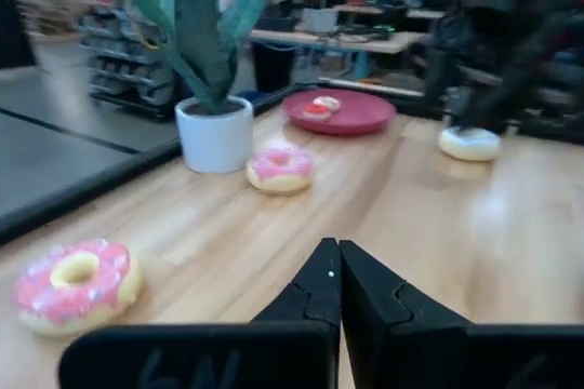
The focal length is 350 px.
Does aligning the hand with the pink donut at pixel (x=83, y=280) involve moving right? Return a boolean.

false

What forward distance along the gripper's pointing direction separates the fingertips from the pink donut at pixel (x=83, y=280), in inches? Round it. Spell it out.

five inches

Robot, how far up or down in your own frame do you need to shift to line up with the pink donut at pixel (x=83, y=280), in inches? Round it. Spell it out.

down four inches

